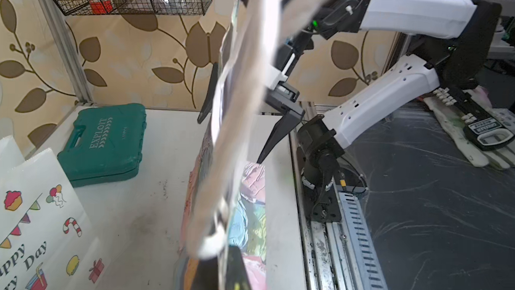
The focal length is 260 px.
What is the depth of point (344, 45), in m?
0.736
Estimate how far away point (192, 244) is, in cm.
8.1
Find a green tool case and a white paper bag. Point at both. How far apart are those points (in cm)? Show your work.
Green tool case: at (98, 157), depth ~ 60.3 cm
White paper bag: at (5, 285), depth ~ 29.1 cm
Offset across the image ~ 9.8 cm
Depth offset = 60.3 - 29.1 = 31.2 cm
Straight-line distance = sqrt(offset across the image**2 + depth offset**2) = sqrt(9.8**2 + 31.2**2) = 32.7 cm
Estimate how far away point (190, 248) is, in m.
0.081
